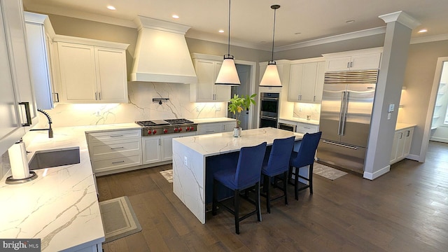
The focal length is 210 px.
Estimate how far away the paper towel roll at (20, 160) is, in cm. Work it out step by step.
Endpoints: (15, 143), (21, 179)
True span: about 28.0 cm
Span in pixels = sqrt((21 - 15)^2 + (179 - 143)^2) = 36 px
Depth = focal length * true span / span in pixels = 210 * 28.0 / 36 = 163.3 cm
